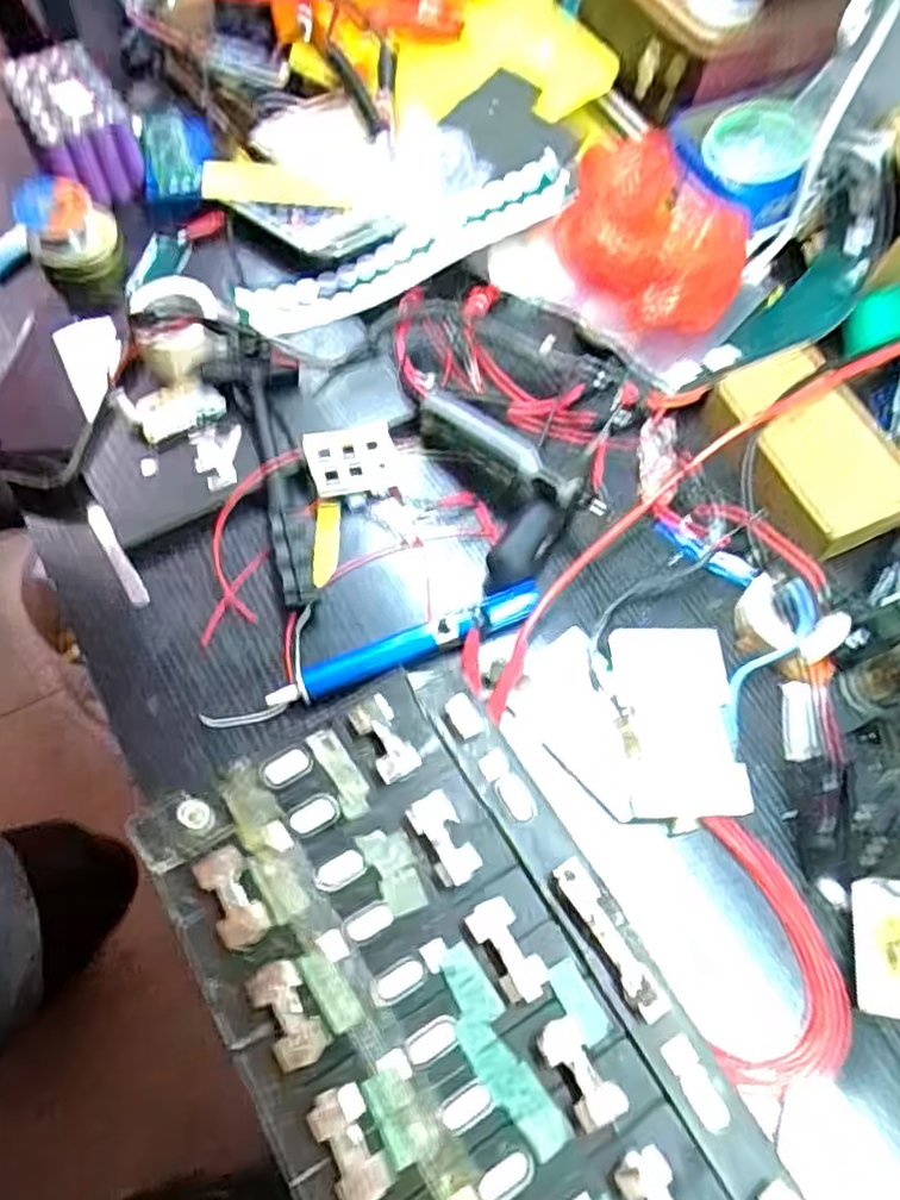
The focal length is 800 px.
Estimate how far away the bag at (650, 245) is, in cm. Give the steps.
Endpoints: (578, 164), (727, 311)
Physical size: about 16.7 cm
Size in pixels = sqrt((727 - 578)^2 + (311 - 164)^2) = 209 px
Distance from the camera = focal length * physical size / size in pixels = 800 * 16.7 / 209 = 63.9 cm
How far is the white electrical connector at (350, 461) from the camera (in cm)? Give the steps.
Endpoints: (308, 470), (397, 453)
Physical size: about 6.6 cm
Size in pixels = sqrt((397 - 308)^2 + (470 - 453)^2) = 91 px
Distance from the camera = focal length * physical size / size in pixels = 800 * 6.6 / 91 = 58.0 cm
